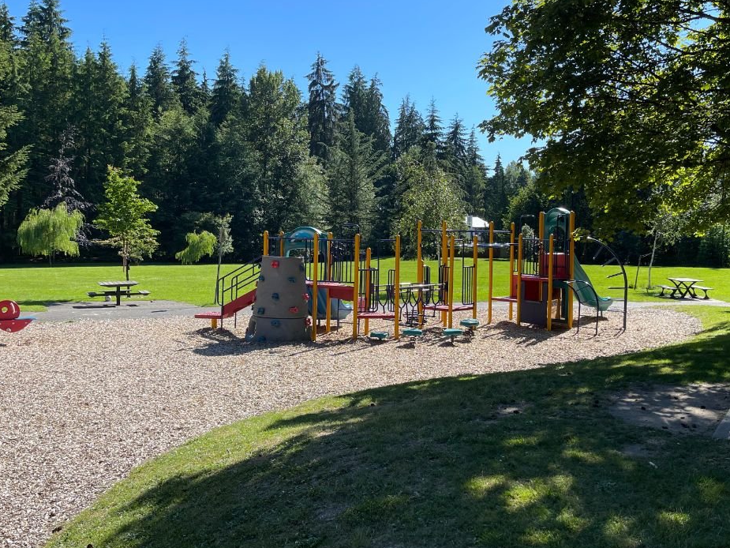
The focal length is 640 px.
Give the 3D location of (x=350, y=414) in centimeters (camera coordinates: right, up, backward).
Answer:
(-16, -163, -753)

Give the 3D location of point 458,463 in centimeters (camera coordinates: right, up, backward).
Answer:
(73, -148, -503)

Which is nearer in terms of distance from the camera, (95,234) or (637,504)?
(637,504)

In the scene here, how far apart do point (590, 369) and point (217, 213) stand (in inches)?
2224

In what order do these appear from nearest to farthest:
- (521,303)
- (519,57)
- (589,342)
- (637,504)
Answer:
1. (637,504)
2. (519,57)
3. (589,342)
4. (521,303)

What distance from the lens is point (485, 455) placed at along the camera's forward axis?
5165 mm

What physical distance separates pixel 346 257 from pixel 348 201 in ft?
145

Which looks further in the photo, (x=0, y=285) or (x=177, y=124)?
(x=177, y=124)

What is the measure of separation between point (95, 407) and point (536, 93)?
24.9ft

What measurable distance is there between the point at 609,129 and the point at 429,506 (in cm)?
701

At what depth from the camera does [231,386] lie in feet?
33.8

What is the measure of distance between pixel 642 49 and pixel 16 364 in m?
11.8

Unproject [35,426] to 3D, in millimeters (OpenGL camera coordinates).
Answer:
(-4112, -1904, -8132)

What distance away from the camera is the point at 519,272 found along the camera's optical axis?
16.2 meters

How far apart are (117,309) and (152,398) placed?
39.5ft

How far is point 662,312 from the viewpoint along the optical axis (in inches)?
764

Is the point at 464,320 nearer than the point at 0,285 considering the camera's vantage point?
Yes

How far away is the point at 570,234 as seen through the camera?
1650cm

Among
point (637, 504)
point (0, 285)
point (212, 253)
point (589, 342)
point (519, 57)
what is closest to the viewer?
point (637, 504)

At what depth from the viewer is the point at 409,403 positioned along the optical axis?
25.3 feet

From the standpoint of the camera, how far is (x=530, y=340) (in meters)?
14.6

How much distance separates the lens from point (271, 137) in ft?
217

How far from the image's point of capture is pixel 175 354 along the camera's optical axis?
13.0 m
